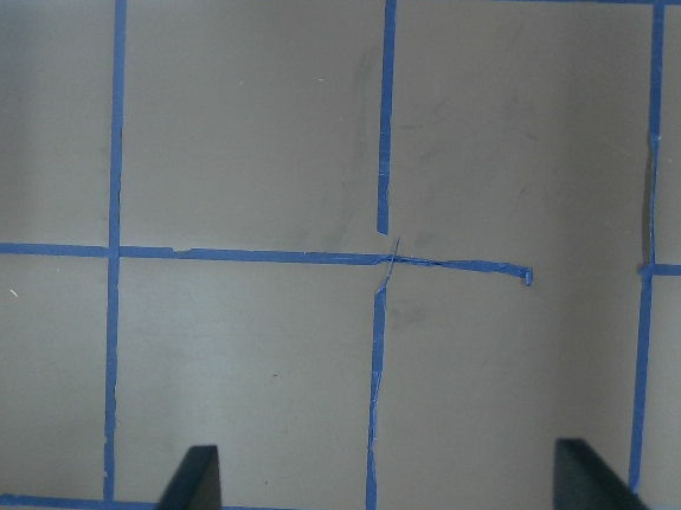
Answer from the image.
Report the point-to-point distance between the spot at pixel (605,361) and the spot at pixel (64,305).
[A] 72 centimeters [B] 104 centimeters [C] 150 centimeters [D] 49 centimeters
[D] 49 centimeters
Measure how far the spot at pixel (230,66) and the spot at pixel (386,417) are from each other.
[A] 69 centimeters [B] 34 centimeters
[B] 34 centimeters
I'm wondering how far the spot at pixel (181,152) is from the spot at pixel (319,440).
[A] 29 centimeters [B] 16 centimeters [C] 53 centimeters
[A] 29 centimeters
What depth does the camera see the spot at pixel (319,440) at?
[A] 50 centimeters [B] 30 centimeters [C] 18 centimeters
[A] 50 centimeters
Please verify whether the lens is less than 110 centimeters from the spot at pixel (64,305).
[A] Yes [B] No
[A] Yes
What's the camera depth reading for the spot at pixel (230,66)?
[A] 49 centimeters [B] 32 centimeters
[A] 49 centimeters
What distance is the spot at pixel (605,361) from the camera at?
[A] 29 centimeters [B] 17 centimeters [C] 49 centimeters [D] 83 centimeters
[C] 49 centimeters
